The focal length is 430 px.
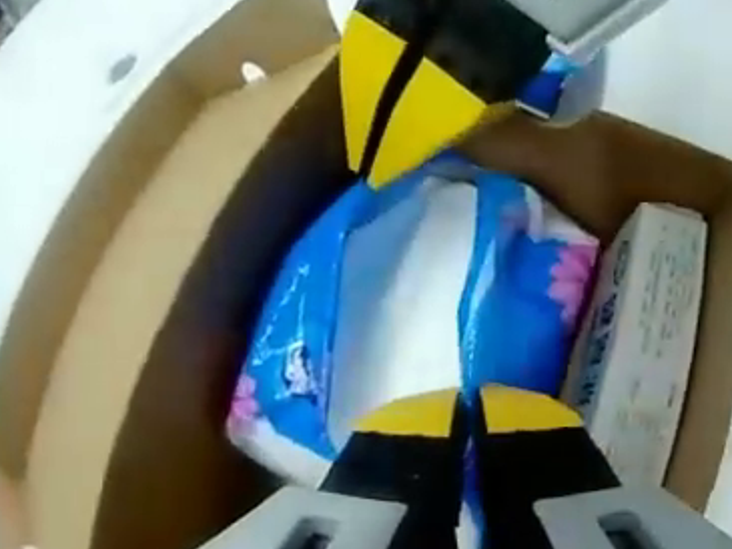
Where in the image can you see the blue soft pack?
[414,303]

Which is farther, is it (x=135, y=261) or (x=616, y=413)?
(x=135, y=261)

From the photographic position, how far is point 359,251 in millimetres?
150

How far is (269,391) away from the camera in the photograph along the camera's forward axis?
0.136 m

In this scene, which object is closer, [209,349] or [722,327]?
[722,327]

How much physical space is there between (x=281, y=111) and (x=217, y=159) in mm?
36

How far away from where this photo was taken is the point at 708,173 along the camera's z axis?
99mm

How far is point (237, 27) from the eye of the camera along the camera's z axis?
17.4 cm

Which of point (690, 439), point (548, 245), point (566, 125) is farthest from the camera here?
point (548, 245)

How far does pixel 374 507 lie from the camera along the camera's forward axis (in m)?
0.064

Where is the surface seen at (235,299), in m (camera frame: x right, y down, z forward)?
(-0.045, 0.010, 0.142)

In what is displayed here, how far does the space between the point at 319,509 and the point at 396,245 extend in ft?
0.337

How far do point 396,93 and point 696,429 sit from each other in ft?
0.420

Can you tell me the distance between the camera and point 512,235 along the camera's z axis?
0.142 meters

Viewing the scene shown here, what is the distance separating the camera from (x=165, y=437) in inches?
4.98

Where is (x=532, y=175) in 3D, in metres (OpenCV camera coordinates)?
(0.061, -0.036, 0.146)

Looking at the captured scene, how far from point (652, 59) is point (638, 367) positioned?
23.3 centimetres

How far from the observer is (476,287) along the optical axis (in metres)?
0.130
